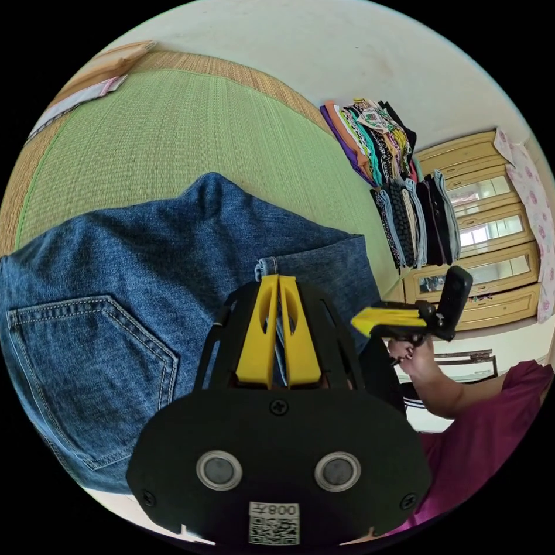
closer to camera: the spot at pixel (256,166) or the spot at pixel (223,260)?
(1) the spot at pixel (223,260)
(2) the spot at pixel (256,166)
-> 1
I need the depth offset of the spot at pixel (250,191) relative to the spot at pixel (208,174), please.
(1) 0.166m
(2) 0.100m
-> 2
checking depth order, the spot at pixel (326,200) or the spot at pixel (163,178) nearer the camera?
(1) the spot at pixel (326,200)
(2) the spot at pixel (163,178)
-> 2
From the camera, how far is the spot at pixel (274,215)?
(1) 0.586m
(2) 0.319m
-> 2
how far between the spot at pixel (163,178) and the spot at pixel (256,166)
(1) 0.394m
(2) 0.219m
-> 2
